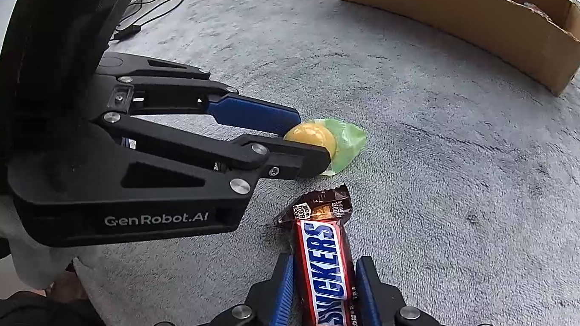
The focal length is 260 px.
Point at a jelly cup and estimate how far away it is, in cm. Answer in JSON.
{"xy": [312, 134], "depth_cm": 13.3}
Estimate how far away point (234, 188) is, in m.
0.080
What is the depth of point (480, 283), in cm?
11.6
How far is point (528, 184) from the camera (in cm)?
13.1
